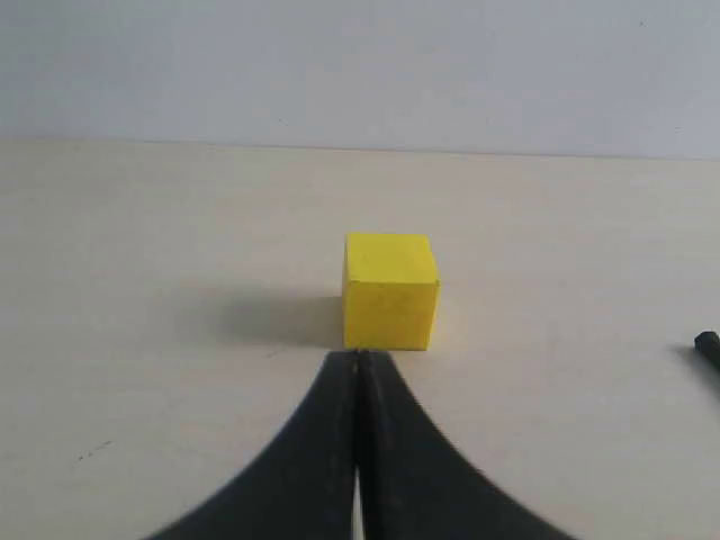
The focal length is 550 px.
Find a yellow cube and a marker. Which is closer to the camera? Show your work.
Yellow cube: at (388, 290), depth ≈ 35.6 cm
Marker: at (709, 345), depth ≈ 39.7 cm
Compare the depths: 35.6 < 39.7
Closer to the camera: yellow cube
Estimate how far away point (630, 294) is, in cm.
45.1
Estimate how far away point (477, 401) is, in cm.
34.9
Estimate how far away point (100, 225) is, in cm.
51.1
